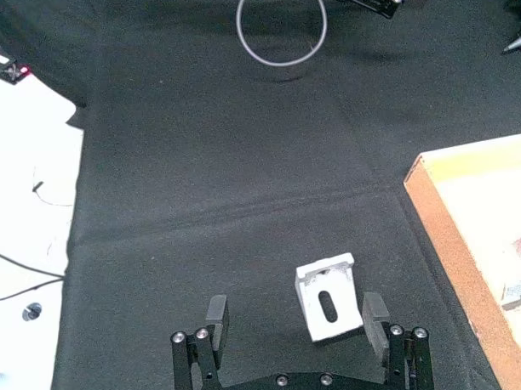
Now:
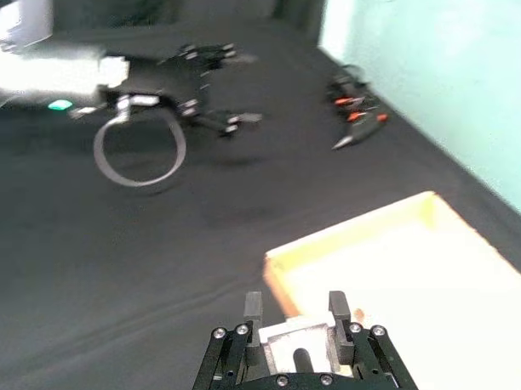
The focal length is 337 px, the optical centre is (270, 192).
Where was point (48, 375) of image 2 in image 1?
[184, 235]
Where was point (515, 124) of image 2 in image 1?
out of view
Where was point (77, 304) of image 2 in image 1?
[209, 177]
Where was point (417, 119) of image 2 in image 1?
out of view
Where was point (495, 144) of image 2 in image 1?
out of view
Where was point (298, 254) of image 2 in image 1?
[453, 165]
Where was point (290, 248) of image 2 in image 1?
[449, 155]
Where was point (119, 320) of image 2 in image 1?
[248, 200]
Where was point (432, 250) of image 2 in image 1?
out of view
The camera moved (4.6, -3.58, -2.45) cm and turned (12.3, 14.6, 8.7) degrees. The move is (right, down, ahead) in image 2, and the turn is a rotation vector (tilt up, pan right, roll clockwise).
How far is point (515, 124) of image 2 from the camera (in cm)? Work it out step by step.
Same point in image 1: out of view, so can't triangulate
Depth by eye ≈ 63.5 cm
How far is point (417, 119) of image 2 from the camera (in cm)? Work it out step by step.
Same point in image 1: out of view, so can't triangulate
Depth by eye ≈ 84.6 cm
